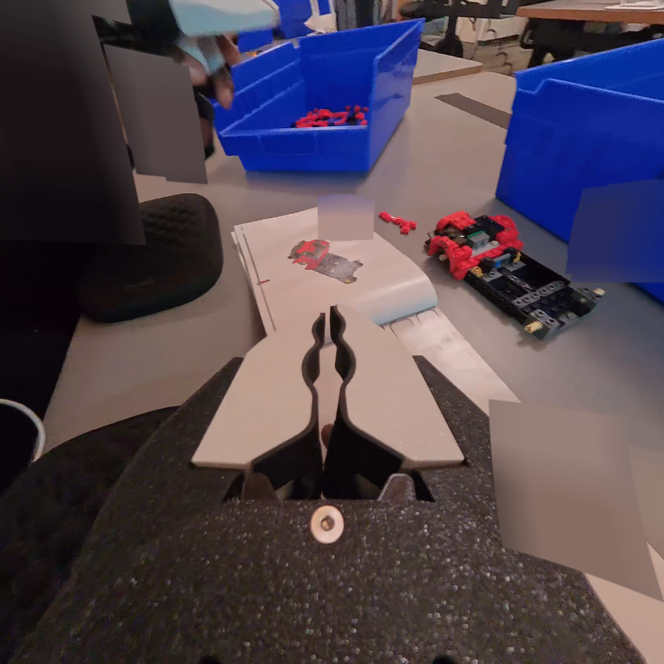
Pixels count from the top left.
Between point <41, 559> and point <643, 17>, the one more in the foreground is point <41, 559>.
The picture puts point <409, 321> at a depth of 0.207 meters.
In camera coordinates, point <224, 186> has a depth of 0.379 meters.
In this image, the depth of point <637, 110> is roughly 0.168 meters.
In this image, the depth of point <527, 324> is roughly 0.193 meters.
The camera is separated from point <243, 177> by 0.392 meters.
